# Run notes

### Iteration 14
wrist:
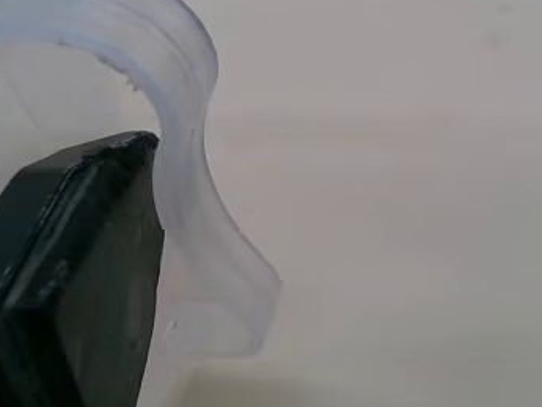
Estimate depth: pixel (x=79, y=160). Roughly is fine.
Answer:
Depth: 3 in.
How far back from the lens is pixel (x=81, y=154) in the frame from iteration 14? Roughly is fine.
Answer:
3 in.

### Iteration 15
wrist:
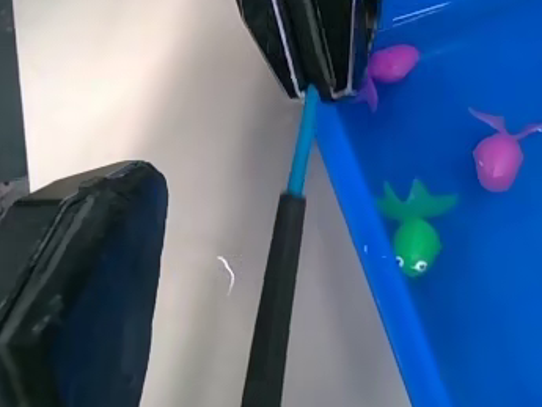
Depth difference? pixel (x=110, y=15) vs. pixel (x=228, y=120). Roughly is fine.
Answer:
2 in behind.

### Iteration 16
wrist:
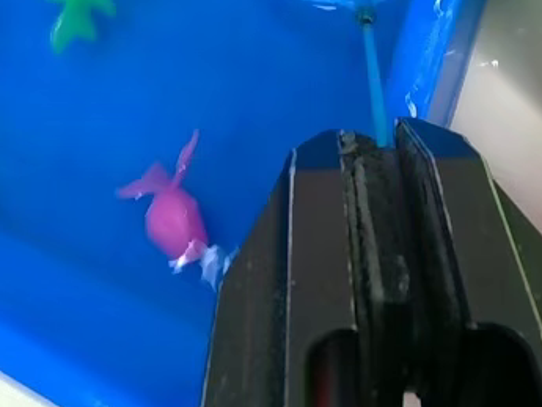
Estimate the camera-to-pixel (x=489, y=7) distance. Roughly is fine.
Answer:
7 in or so.
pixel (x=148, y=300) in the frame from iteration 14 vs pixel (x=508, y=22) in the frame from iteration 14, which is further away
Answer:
Pixel (x=508, y=22) in the frame from iteration 14, by depth.

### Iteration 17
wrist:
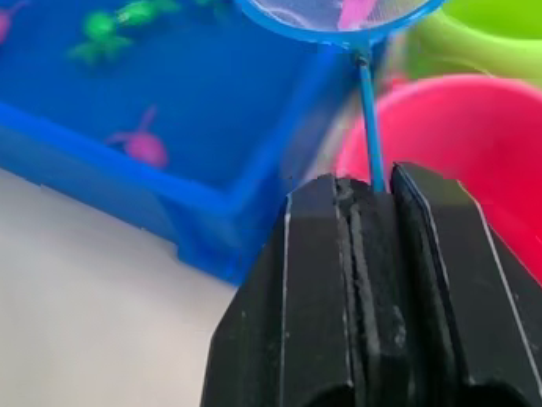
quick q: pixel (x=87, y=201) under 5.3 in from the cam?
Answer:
No.
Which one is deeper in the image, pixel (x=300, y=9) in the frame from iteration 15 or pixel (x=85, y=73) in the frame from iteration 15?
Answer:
Pixel (x=85, y=73) in the frame from iteration 15 is further.

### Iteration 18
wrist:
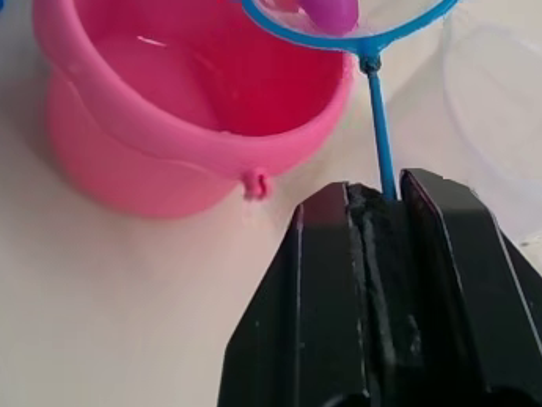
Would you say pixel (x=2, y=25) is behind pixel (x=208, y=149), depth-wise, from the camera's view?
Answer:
Yes.
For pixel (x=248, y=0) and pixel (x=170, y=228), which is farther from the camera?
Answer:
Pixel (x=170, y=228) sits farther back.

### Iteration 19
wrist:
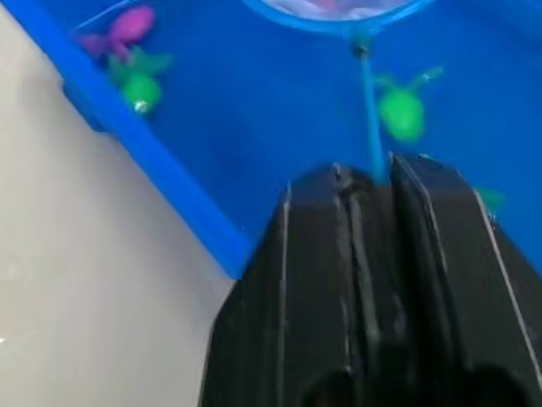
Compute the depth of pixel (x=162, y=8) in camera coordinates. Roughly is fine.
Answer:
About 12 in from the camera.
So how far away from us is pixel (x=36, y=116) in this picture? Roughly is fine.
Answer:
Looks like 12 in.
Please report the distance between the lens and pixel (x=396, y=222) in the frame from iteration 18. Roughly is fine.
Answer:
The depth is 3 in.
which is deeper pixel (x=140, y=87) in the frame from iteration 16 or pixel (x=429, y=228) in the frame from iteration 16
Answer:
Pixel (x=140, y=87) in the frame from iteration 16 lies farther out.
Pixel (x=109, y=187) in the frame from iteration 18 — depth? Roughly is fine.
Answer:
Estimated at 10 in.
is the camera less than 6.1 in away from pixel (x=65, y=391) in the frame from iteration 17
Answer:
No.
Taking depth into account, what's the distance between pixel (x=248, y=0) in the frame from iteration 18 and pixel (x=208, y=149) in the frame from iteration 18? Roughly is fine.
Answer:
It's about 2 in.
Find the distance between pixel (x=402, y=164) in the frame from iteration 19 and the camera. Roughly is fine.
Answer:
That's 3 in.
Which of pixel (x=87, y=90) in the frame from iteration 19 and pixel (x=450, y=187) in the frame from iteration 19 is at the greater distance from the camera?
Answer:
Pixel (x=87, y=90) in the frame from iteration 19 sits farther back.
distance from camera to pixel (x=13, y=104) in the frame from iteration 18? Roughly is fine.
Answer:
Looks like 11 in.
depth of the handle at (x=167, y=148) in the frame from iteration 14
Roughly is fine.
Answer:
Roughly 4 in from the viewpoint.
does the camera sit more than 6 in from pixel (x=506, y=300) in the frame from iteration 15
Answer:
Yes.
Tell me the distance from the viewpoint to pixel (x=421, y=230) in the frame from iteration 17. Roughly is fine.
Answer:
3 in, roughly.
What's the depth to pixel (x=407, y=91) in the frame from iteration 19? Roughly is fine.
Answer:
Around 10 in.
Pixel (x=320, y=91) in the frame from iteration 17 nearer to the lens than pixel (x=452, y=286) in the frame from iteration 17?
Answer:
No.
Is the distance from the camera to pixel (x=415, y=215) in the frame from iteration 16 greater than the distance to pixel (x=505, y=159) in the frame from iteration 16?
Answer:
No.
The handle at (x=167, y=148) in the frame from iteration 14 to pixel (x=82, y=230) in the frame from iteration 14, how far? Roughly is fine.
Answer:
Close to 1 in.
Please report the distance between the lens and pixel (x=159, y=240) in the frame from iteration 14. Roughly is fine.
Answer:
It's roughly 4 in from the lens.
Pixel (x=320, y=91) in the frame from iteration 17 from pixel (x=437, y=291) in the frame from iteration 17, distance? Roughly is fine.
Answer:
Around 9 in, point to point.
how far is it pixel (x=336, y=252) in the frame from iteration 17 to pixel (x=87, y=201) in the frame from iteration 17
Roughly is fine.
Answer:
The distance is about 11 in.
